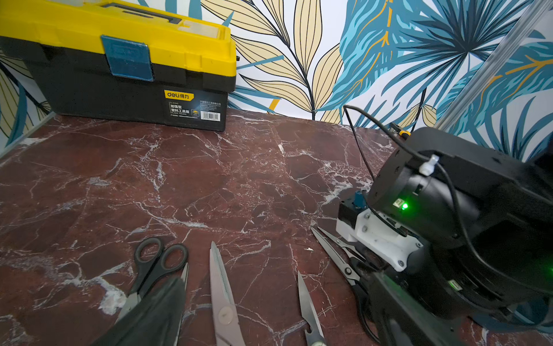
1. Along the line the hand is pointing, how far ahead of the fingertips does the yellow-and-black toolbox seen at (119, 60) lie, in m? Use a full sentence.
Ignoring sideways offset, the yellow-and-black toolbox seen at (119, 60) is ahead of the fingertips along the approach axis by 0.31 m.
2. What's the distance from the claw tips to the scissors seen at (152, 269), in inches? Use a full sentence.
The straight-line distance between the gripper tips and the scissors seen at (152, 269) is 8 in.
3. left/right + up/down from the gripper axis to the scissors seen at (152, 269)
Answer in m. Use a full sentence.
The in-plane displacement from the gripper axis to the scissors seen at (152, 269) amounts to 0.15 m to the left and 0.12 m down.
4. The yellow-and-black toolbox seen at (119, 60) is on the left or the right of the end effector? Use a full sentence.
To grasp the yellow-and-black toolbox seen at (119, 60), the jaws have to slide left.
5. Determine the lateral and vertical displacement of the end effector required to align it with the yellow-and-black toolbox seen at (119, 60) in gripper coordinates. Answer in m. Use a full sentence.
To center the yellow-and-black toolbox seen at (119, 60) on the tool axis, the gripper moves 0.26 m to the left and 0.10 m up.
